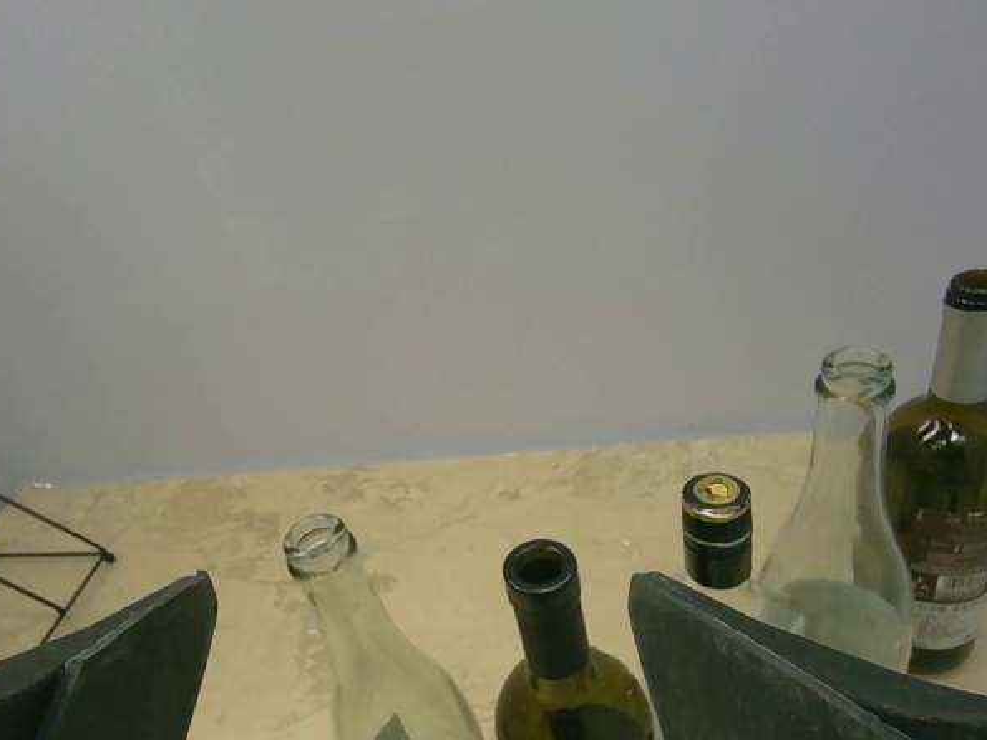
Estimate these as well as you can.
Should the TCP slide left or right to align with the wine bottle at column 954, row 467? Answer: Right
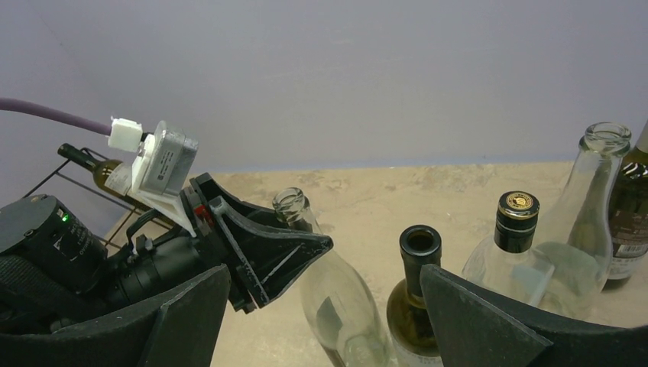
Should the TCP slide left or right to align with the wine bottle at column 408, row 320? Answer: Right
